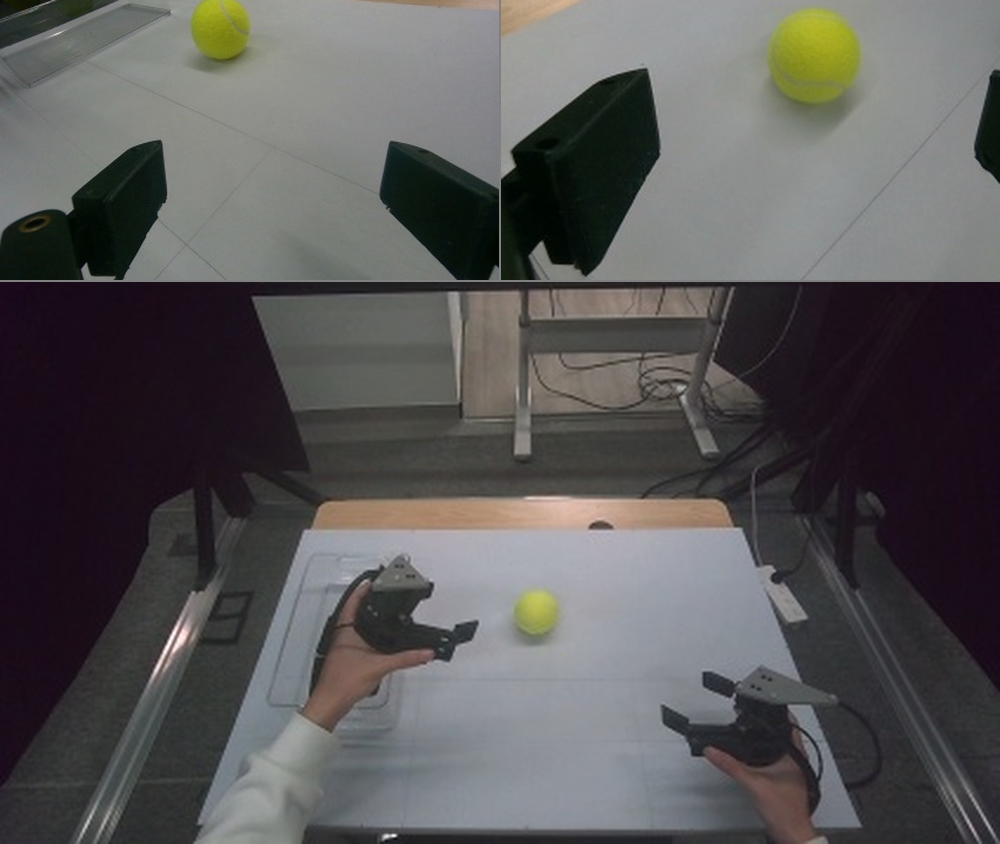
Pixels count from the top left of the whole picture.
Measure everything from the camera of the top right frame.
Q: How wide does the hand have to open to take the ball at pixel <814, 54> (centimeters)? Reply in plain English.
A: To grasp the ball at pixel <814, 54>, the gripper must open about 6.2 cm.
